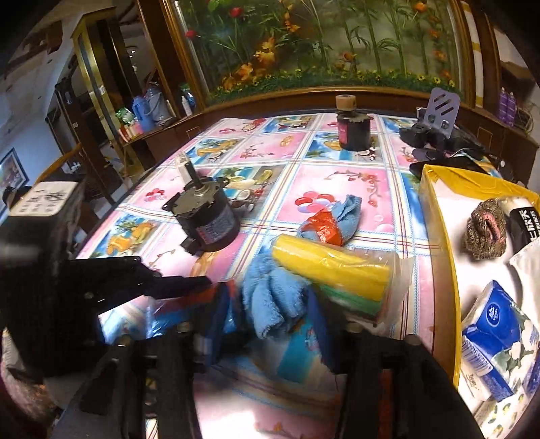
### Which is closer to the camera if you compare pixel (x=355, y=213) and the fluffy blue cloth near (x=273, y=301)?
the fluffy blue cloth near (x=273, y=301)

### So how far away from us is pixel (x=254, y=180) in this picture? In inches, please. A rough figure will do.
about 12 inches

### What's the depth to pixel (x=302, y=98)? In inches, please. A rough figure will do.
about 40 inches

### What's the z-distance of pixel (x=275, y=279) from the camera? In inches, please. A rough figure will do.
about 5 inches

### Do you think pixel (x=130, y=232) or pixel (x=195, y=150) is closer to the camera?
pixel (x=130, y=232)

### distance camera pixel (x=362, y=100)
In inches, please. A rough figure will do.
about 35 inches

